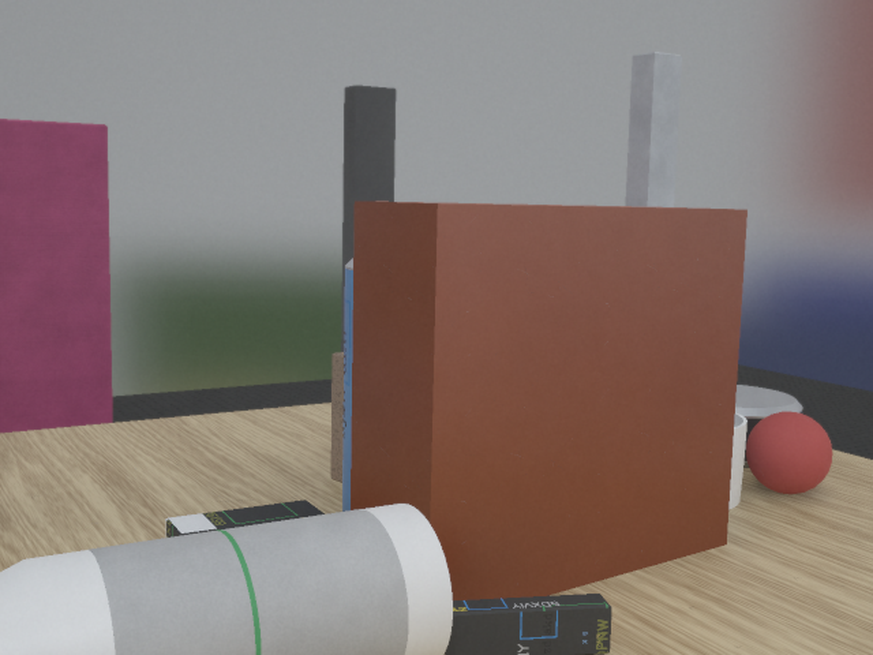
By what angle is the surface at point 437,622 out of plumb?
4°
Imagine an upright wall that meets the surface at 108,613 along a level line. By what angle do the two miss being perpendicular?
48°
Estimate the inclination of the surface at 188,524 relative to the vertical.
90°
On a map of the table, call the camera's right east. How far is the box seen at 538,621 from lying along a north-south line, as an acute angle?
79°
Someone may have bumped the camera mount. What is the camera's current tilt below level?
7°
